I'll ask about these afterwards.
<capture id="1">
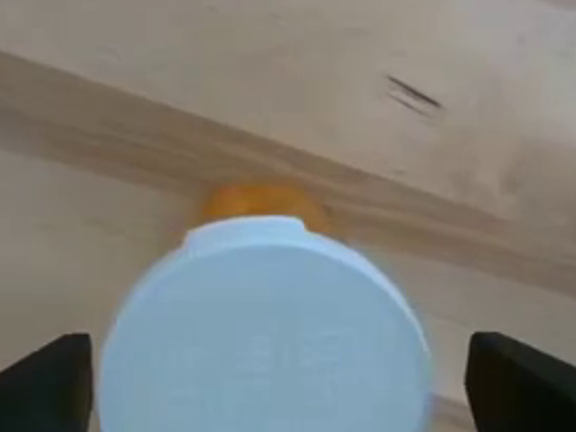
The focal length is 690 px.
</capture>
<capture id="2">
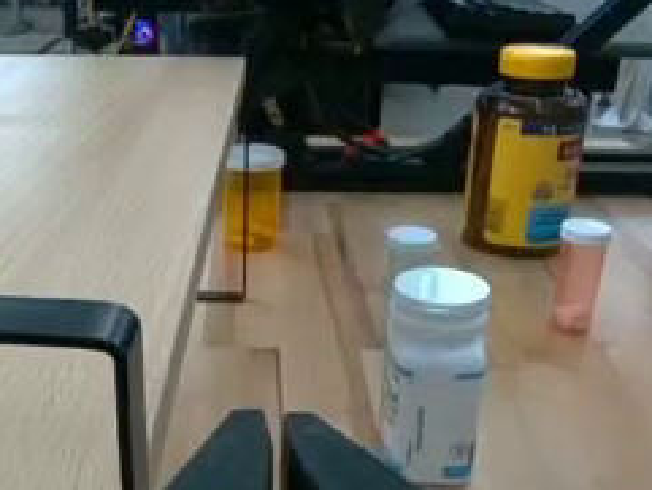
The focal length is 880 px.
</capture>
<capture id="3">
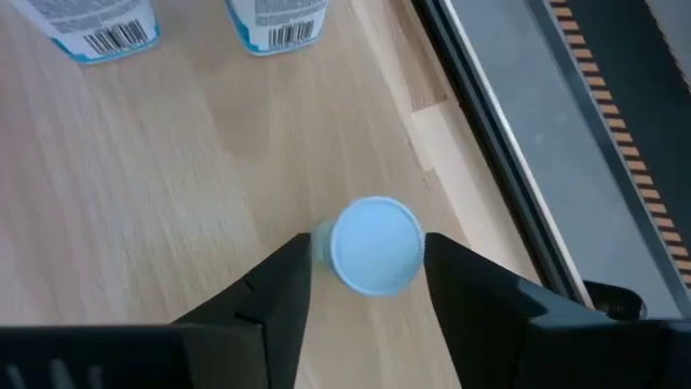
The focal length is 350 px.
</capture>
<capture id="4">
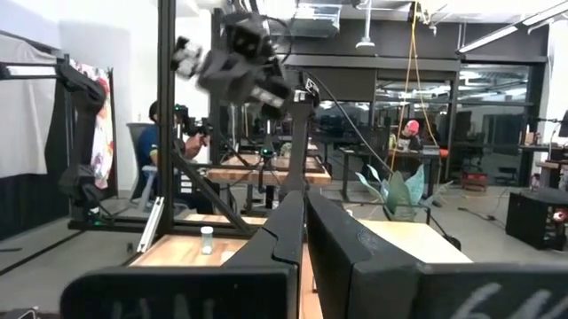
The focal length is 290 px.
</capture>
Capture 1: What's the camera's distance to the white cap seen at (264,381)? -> 88 mm.
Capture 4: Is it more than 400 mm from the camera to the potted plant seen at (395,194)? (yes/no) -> Yes.
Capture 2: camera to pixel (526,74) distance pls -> 564 mm.
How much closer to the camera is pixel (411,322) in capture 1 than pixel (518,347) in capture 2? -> 304 mm.
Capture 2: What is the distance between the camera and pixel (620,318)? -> 421 mm.
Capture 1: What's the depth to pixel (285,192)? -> 148 mm.
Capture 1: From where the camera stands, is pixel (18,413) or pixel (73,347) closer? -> Pixel (18,413).
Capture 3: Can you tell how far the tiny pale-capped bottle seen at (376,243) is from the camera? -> 98 mm.
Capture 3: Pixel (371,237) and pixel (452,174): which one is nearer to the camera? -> Pixel (371,237).
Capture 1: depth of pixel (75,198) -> 151 mm.
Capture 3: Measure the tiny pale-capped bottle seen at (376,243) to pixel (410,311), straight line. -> 79 mm.
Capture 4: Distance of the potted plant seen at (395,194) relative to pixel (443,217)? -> 3498 mm.
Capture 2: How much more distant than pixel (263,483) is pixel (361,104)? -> 601 mm.
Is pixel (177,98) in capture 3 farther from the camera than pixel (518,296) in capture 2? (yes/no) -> No.
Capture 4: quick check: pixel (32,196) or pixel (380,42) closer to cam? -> Pixel (32,196).
